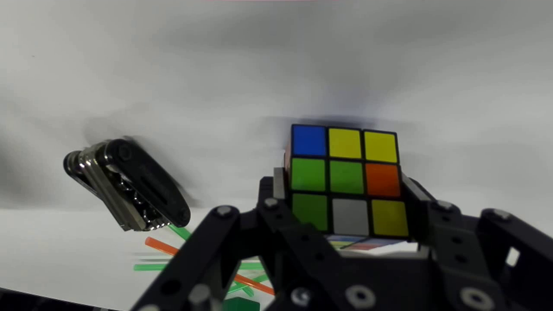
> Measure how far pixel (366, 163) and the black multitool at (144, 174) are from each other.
I'd say 14.2 centimetres.
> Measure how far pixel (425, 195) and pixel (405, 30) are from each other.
I'd say 7.5 centimetres.
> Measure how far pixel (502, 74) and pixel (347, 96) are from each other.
I'd say 7.2 centimetres.
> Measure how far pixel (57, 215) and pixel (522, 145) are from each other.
I'd say 38.5 centimetres.
